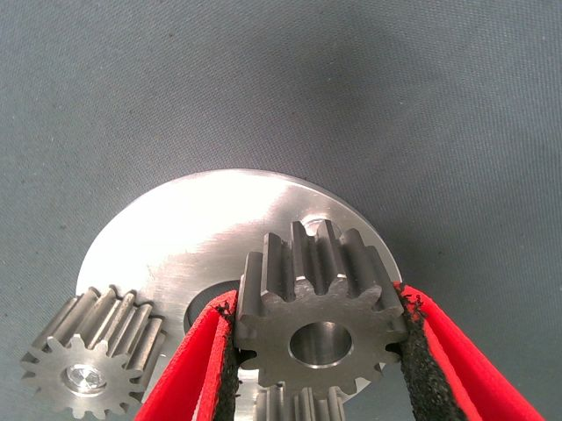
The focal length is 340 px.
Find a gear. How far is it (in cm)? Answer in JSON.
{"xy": [319, 315], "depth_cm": 7.6}
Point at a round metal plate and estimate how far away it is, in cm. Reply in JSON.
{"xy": [182, 240], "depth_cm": 12.5}
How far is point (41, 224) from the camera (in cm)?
12.8
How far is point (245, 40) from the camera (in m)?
0.107
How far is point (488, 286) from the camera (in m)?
0.152
